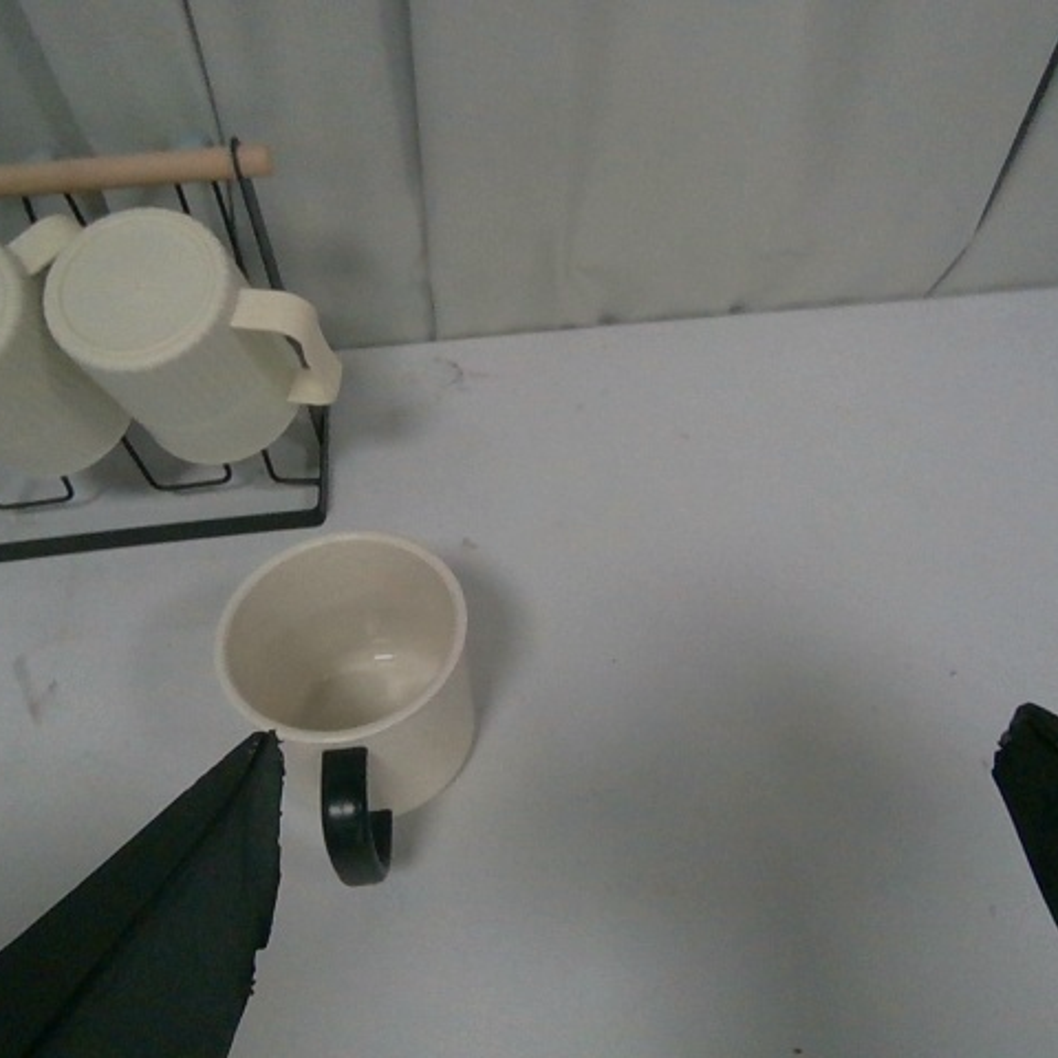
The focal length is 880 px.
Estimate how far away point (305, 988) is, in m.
0.324
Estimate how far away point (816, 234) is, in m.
0.531
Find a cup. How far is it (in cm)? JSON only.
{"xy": [340, 644], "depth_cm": 40.2}
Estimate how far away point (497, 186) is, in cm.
46.4
